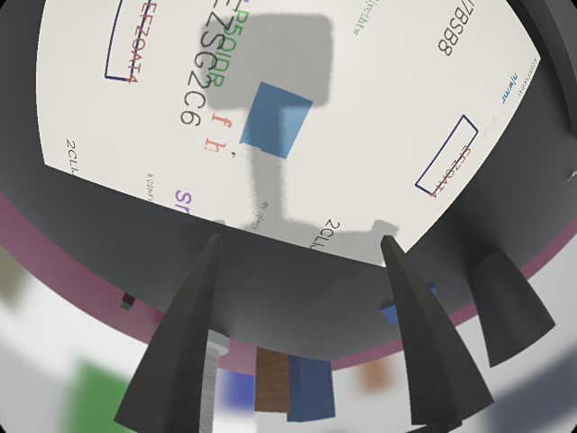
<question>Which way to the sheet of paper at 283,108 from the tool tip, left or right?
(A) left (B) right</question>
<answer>(A)</answer>
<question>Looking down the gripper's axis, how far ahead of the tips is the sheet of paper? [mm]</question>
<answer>15 mm.</answer>
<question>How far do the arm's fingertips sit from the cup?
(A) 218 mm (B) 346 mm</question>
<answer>(A)</answer>
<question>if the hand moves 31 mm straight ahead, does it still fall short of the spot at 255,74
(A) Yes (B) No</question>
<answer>(B)</answer>
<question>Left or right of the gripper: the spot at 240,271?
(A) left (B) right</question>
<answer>(A)</answer>
